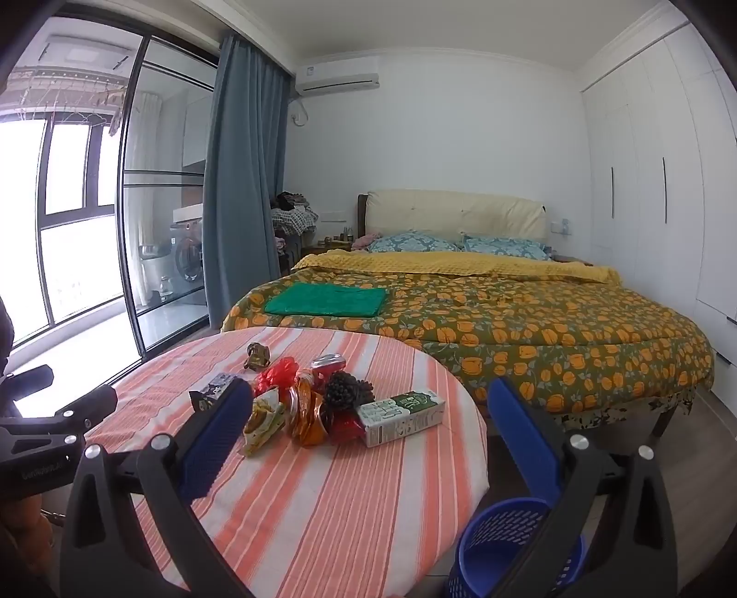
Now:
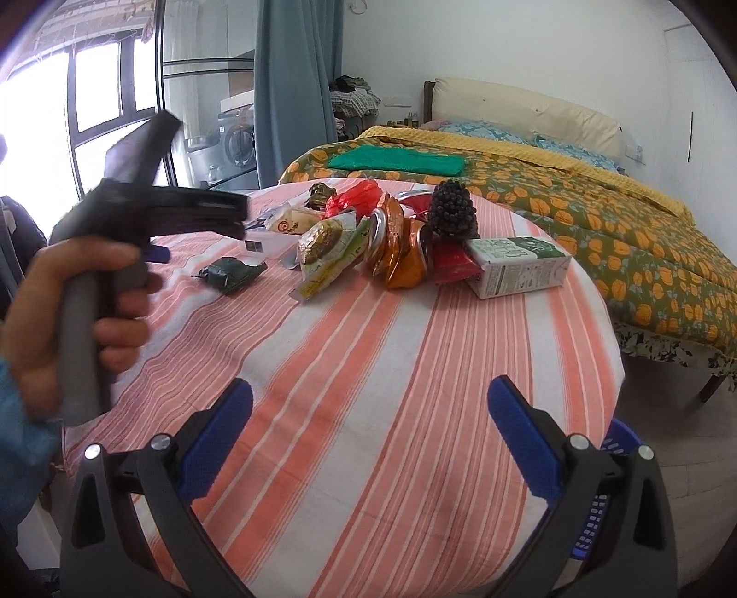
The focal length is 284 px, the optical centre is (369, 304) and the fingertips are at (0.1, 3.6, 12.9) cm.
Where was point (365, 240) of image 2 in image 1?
[283, 416]
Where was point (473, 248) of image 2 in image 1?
[359, 414]
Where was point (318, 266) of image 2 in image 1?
[254, 435]
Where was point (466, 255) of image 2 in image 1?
[354, 420]
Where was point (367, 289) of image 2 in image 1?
[289, 446]
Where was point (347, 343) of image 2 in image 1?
[276, 485]
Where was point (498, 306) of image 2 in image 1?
[381, 452]
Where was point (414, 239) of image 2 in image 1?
[316, 413]
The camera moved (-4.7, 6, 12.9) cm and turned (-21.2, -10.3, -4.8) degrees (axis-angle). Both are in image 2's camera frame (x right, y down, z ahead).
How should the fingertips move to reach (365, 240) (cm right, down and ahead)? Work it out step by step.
Match in image 1: (283, 416)
Lens distortion: too large to triangulate
Estimated depth ≈ 24.2 cm
Right of the camera ≈ -0.3 cm
Down from the camera ≈ -5.6 cm
From the fingertips = (right, down, depth) - fingertips = (-0.3, -5.6, 24.2) - (0.1, 3.6, 12.9) = (-0.4, -9.2, 11.3) cm
If I closed now, would that point be between the fingertips? no
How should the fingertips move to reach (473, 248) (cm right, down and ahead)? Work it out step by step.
Match in image 1: (359, 414)
Lens distortion: too large to triangulate
Estimated depth ≈ 23.9 cm
Right of the camera ≈ 9.4 cm
Down from the camera ≈ -5.1 cm
From the fingertips = (right, down, depth) - fingertips = (9.4, -5.1, 23.9) - (0.1, 3.6, 12.9) = (9.3, -8.7, 11.0) cm
If I closed now, would that point be between the fingertips? no
